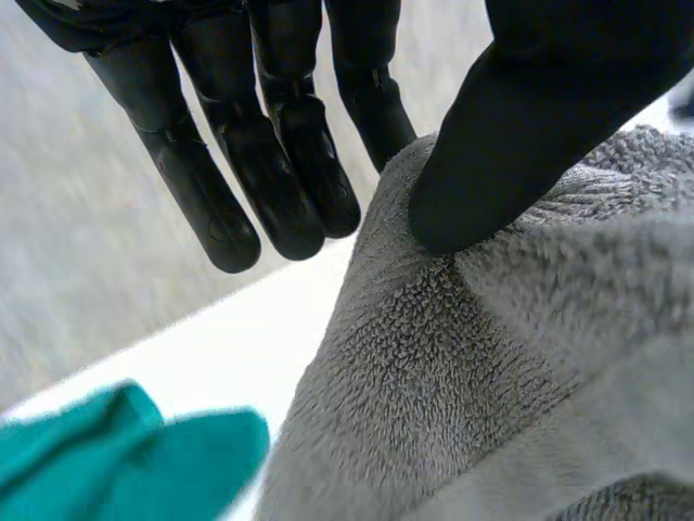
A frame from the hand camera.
**Question:** Which of the two, point (47, 226) or point (63, 460), is further from the camera?
**Answer:** point (47, 226)

**Question:** Which of the two, point (413, 101) or point (59, 301), is further from the camera?
**Answer:** point (413, 101)

**Question:** Which of the two, point (36, 409) or point (42, 59), is further from the camera?
**Answer:** point (36, 409)

**Question:** Judging from the image, how far is point (47, 226) from point (63, 460)? Give it in centimeters.
**Answer:** 34.1

**Question:** please estimate depth for point (3, 208)
Give it in centimeters.
**Answer:** 52.2

**Question:** distance from point (59, 301) to point (42, 59)? Give it in centimeters.
**Answer:** 30.7

**Question:** Not the pixel distance, the real one: how far is point (413, 101) from point (36, 409)? Give it in centimeters.
**Answer:** 70.9

